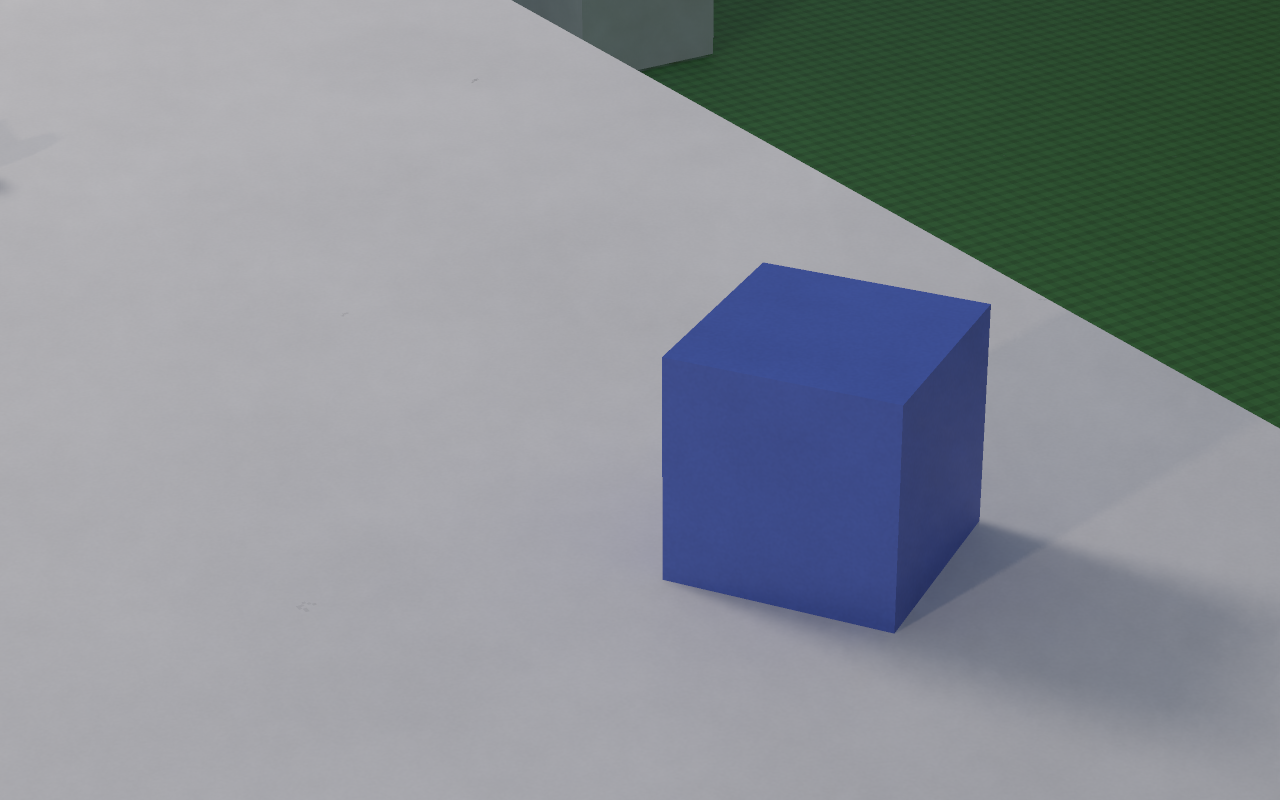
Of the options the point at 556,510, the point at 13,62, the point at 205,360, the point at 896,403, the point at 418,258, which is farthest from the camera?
the point at 13,62

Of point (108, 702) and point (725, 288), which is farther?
point (725, 288)

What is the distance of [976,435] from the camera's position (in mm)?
532

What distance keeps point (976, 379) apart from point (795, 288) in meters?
0.037

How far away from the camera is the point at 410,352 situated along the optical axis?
61.2 centimetres

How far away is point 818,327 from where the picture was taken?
20.30 inches

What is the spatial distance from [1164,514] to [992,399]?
0.056m

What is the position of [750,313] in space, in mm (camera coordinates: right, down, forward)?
(20, -16, 521)

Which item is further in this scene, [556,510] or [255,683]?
[556,510]

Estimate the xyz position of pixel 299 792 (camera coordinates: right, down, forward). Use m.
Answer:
(-0.055, 0.064, 0.465)

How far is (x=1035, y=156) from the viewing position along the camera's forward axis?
106.65 inches

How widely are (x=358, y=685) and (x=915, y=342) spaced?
115 millimetres

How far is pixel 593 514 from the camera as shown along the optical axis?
54.8 centimetres

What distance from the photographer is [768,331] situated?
0.514 m

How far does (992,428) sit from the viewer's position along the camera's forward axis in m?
0.579

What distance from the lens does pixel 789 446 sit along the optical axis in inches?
19.73
